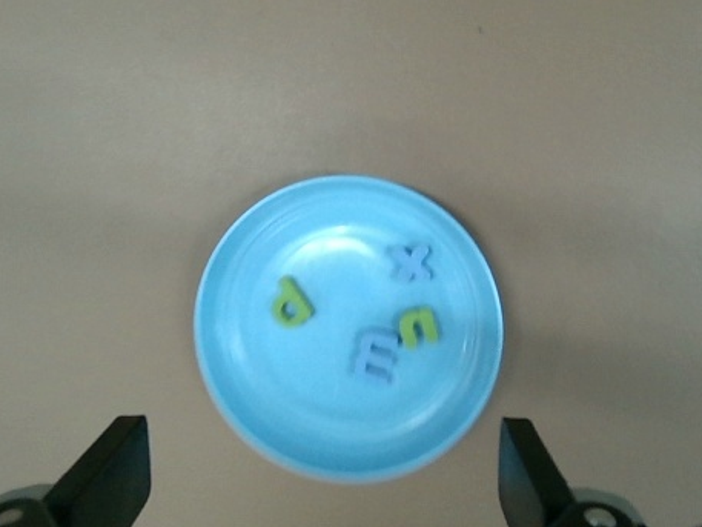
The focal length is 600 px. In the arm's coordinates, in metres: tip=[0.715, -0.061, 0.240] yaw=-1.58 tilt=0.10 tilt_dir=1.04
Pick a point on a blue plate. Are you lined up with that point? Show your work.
Blue plate: pixel (347, 328)
Going straight down, the gripper lands at: (377, 305)
Offset right in the picture ≈ -0.020 m
Offset up in the picture ≈ -0.016 m
Picture right, in the arm's axes = (cos(yaw), sin(yaw)) = (cos(-1.58), sin(-1.58)) = (-0.009, -1.000)
Picture up, in the arm's axes = (-sin(yaw), cos(yaw)) = (1.000, -0.009)
Move = offset right × picture right + offset up × picture up = -0.020 × (-0.009, -1.000) + (-0.016) × (1.000, -0.009) = (-0.016, 0.020) m
Target = tip + move = (0.715, -0.061) + (-0.016, 0.020) = (0.699, -0.041) m
Length of the move = √((-0.016)² + 0.020²) = 0.026 m
Lined up (within 0.02 m)? 0.026 ≥ 0.02, so no
